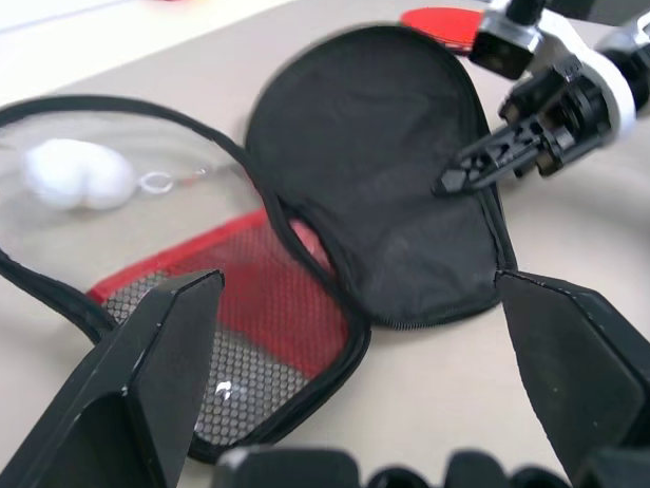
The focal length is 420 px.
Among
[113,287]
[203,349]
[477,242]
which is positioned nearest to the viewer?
[203,349]

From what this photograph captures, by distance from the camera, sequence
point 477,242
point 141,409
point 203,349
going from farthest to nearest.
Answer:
point 477,242, point 203,349, point 141,409

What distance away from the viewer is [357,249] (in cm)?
25.1

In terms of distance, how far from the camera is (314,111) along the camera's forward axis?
1.051ft

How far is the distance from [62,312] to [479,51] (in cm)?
28.4

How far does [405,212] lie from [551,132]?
102mm

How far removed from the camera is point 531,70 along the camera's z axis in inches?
10.82

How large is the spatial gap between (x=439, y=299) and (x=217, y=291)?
16.2 centimetres

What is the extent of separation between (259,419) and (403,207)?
0.535ft

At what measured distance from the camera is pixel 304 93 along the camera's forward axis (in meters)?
0.324

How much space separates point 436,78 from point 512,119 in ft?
0.265

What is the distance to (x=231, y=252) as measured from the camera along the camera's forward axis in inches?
9.49

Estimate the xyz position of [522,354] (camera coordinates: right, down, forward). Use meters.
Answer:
(0.044, 0.024, 0.091)

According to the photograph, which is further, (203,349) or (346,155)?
(346,155)

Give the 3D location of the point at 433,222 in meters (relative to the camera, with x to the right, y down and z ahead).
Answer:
(0.070, -0.014, 0.270)

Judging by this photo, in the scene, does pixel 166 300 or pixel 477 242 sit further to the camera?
pixel 477 242

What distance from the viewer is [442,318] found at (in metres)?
0.226

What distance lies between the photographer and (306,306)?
222mm

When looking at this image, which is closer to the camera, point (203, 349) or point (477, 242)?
point (203, 349)

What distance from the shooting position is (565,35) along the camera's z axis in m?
0.253

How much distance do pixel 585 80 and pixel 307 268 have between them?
19.7 centimetres

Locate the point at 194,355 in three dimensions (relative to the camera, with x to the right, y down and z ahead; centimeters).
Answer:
(-2.6, 2.2, 8.3)

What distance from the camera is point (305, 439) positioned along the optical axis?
17.6 cm
